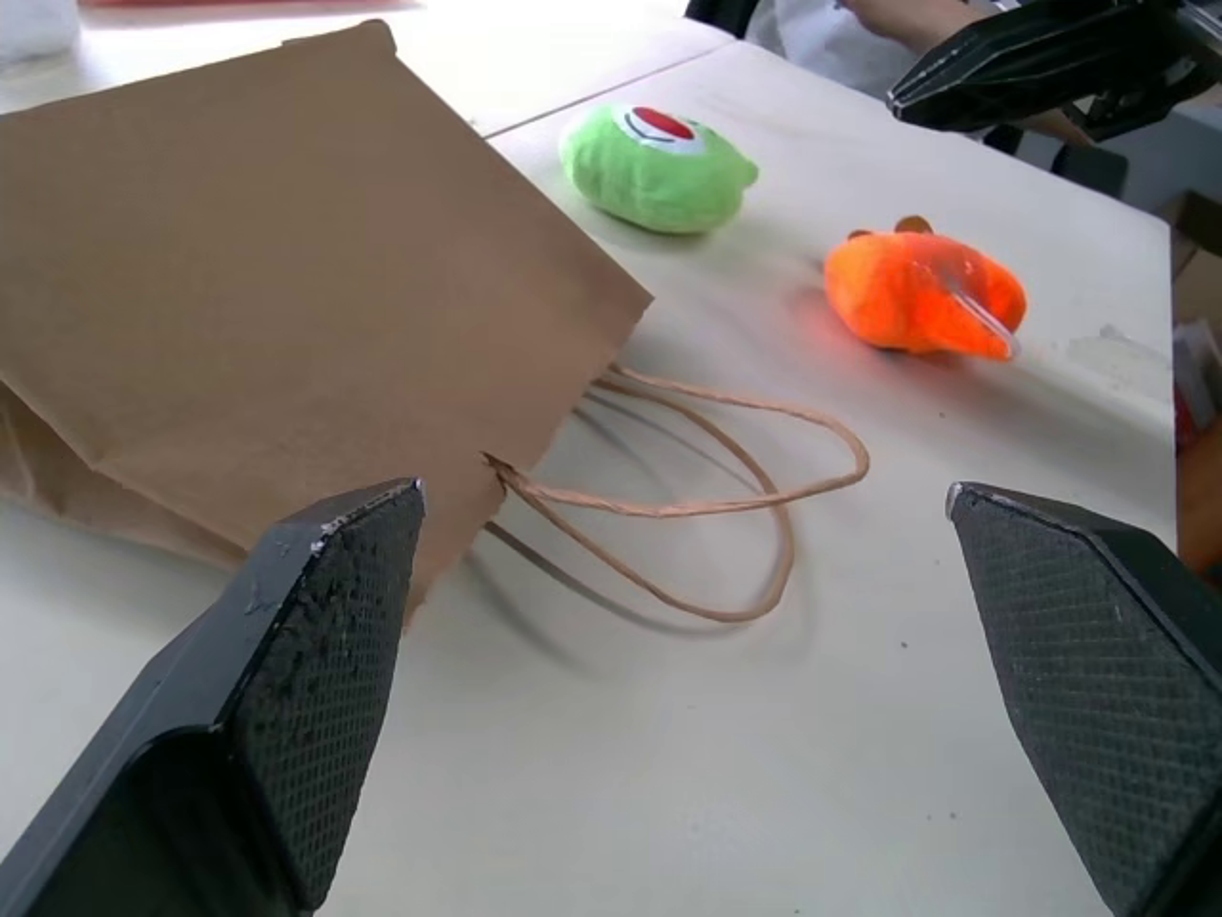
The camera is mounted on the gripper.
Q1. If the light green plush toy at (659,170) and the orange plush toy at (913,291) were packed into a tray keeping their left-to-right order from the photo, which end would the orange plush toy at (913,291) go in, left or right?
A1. Right.

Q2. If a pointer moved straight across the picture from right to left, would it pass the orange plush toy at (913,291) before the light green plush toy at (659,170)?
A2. Yes.

